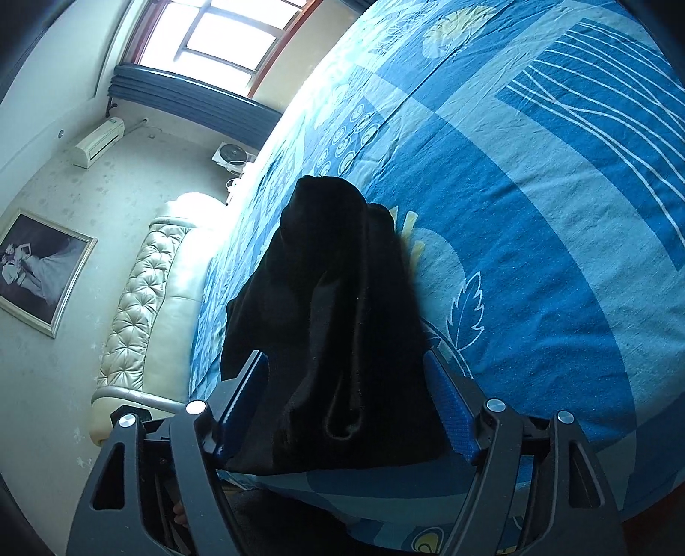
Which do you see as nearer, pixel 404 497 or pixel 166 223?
pixel 404 497

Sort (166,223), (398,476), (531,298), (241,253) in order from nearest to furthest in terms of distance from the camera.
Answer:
(531,298) → (398,476) → (241,253) → (166,223)

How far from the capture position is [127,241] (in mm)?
1467

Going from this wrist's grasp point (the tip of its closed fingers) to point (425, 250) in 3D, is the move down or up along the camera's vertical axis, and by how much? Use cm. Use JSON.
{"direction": "up", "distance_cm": 5.9}

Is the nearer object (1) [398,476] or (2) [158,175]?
(1) [398,476]

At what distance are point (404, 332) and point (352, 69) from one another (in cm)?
60.3

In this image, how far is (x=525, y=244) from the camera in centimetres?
9.9

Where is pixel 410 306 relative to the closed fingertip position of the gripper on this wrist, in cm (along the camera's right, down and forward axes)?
(3.4, -2.6, 1.1)

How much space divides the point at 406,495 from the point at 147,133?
368.7cm

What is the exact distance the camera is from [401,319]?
0.134 metres

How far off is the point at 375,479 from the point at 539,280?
141 millimetres

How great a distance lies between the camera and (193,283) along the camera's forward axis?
1.384 m

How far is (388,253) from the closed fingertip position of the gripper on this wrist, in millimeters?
68

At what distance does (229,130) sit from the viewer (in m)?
2.371

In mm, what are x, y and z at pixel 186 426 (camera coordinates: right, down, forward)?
(-49, 42, 61)

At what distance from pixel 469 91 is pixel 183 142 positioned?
3400 millimetres

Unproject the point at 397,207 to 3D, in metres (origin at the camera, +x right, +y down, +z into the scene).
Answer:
(0.038, -0.059, 0.186)

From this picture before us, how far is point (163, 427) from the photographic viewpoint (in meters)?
0.063

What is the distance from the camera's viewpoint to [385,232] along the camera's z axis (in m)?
0.167

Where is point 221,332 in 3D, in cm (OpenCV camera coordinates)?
(-34.2, 12.4, 65.0)

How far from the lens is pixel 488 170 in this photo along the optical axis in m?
0.124

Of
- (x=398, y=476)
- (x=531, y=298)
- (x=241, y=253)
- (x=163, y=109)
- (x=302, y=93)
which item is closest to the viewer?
(x=531, y=298)

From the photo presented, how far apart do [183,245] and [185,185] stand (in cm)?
105.4

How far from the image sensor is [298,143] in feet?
1.880

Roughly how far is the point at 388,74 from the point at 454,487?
433 millimetres

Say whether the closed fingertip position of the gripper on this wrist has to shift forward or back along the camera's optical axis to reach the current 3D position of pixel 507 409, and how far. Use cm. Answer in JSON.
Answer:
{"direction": "back", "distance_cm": 6.3}
